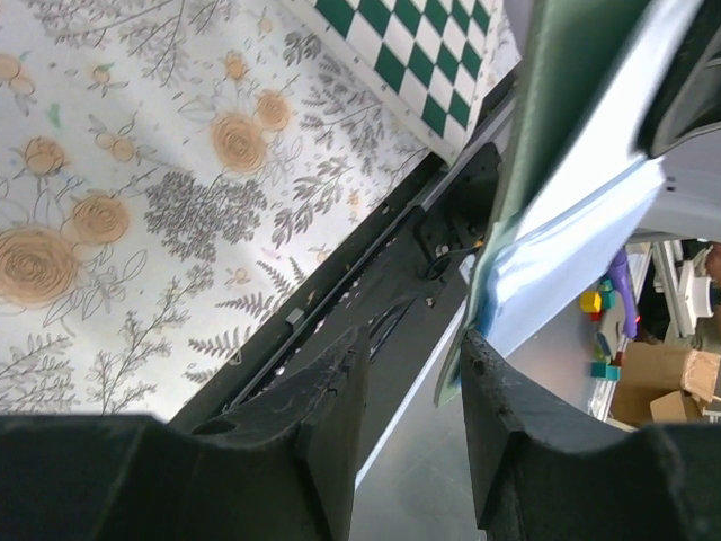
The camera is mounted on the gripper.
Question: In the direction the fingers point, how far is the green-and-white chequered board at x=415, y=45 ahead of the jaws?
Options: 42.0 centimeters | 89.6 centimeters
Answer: 42.0 centimeters

